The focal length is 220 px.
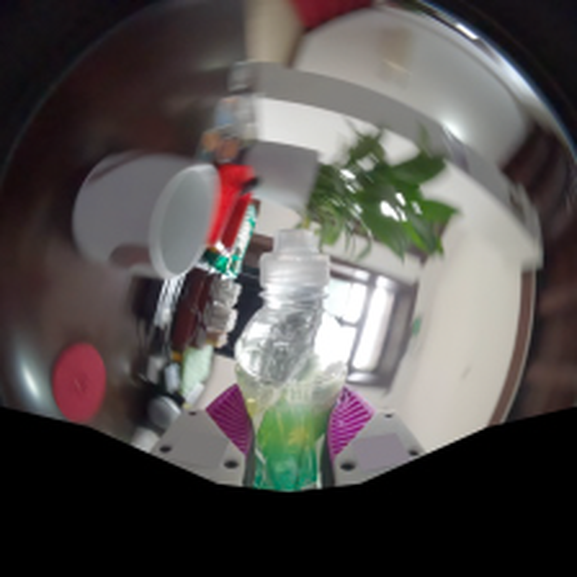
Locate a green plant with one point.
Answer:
(387,197)

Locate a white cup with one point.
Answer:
(160, 202)

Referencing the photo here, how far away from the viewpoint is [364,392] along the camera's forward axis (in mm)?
3161

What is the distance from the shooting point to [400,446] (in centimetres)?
6.3

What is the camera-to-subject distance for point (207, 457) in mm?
59

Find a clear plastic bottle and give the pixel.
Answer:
(287, 331)

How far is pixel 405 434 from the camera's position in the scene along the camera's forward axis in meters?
0.070

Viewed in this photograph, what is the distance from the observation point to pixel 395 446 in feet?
0.208
